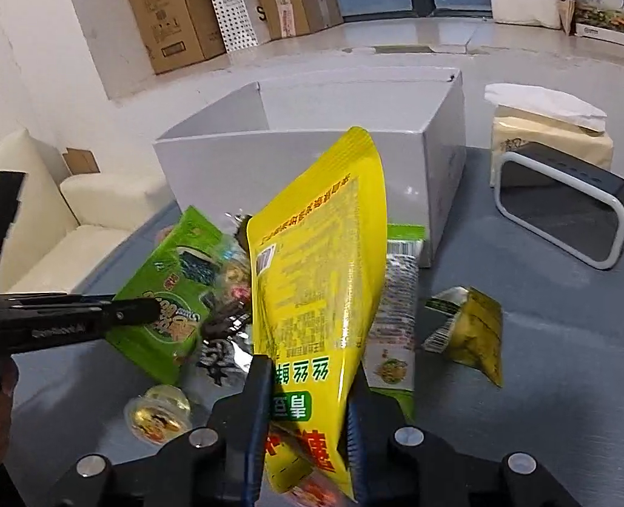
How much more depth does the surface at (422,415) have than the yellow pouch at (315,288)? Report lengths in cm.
Approx. 9.1 centimetres.

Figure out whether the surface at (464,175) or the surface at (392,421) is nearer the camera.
The surface at (392,421).

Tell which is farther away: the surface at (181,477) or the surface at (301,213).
The surface at (301,213).

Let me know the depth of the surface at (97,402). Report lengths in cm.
Approx. 25.2 centimetres.

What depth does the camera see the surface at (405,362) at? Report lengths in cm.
Approx. 21.0 centimetres.

